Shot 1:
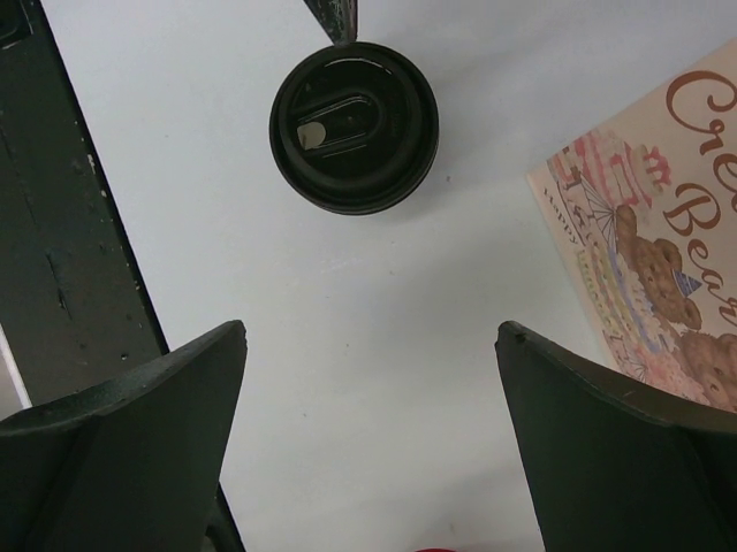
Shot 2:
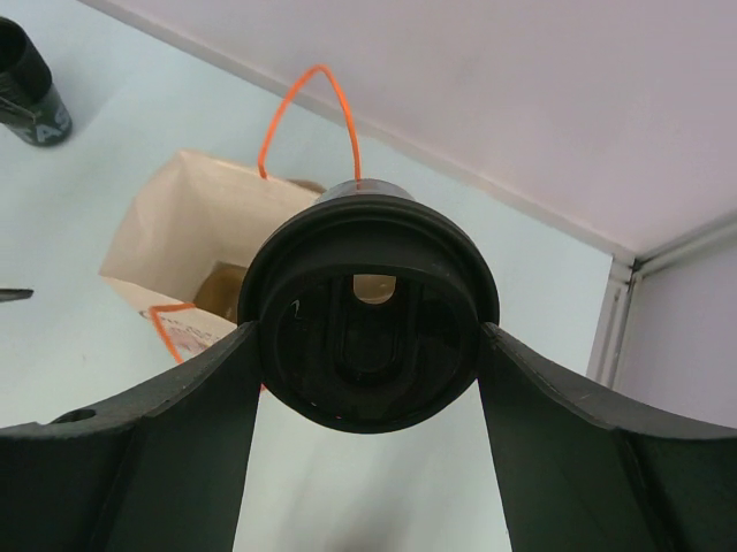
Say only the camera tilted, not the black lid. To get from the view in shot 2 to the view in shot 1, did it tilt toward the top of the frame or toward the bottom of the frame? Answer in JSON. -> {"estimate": "toward the bottom of the frame"}
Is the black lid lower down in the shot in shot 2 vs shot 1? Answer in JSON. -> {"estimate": "yes"}
